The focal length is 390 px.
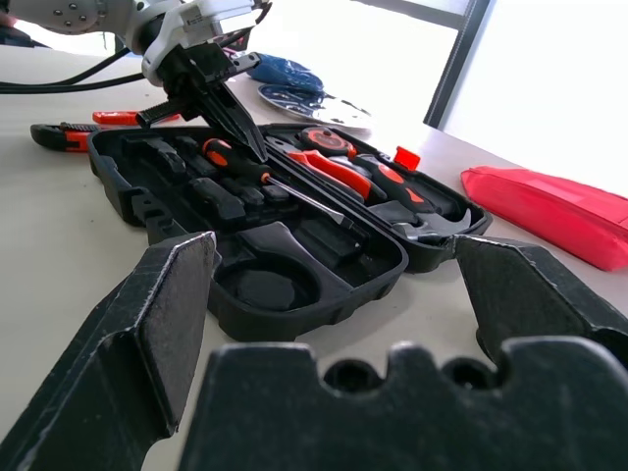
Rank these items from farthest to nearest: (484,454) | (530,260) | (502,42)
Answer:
1. (502,42)
2. (530,260)
3. (484,454)

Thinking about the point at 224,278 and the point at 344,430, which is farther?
the point at 224,278

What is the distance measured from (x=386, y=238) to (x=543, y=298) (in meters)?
0.217

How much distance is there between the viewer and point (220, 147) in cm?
33.1

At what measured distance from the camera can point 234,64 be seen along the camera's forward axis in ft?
1.083

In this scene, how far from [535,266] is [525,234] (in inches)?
16.93

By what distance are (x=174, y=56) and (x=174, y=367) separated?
0.955 ft

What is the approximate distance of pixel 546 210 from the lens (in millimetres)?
428

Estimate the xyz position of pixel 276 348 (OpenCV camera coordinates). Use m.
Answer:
(-0.004, 0.016, 0.052)

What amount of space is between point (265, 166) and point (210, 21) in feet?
0.368

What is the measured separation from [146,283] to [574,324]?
0.070m

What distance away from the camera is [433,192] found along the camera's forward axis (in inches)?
15.92

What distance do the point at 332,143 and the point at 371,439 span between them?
40.5 cm

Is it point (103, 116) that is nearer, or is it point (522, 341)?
point (522, 341)

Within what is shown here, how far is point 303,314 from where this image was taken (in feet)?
0.647

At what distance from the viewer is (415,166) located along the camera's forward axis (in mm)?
422

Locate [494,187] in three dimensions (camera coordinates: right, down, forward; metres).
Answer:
(0.225, -0.054, 0.469)

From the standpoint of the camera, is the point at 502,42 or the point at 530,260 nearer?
the point at 530,260

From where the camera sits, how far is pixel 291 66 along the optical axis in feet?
2.248

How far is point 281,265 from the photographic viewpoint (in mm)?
240

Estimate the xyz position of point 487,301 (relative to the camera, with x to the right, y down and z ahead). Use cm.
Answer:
(3.9, 1.5, 8.5)

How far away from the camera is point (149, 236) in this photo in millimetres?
230

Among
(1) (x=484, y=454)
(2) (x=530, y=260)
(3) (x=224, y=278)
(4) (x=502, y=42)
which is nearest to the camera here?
(1) (x=484, y=454)
